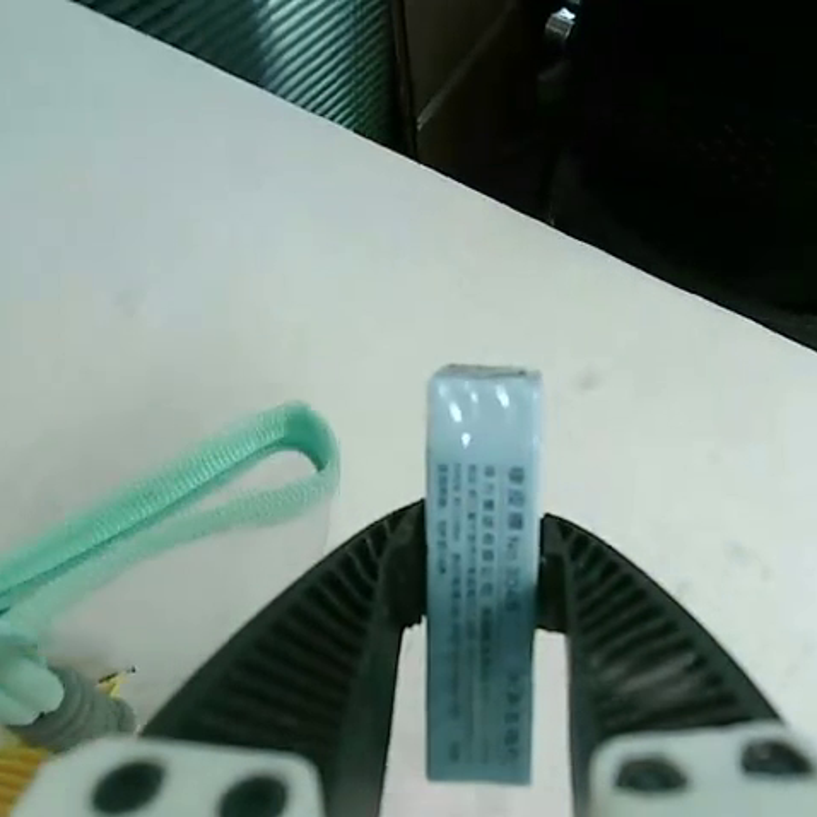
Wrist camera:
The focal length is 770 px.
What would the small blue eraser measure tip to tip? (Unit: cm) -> I'd say 7cm.
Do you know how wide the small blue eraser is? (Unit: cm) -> Looks like 2cm.
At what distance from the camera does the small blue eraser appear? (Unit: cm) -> Close to 12cm.
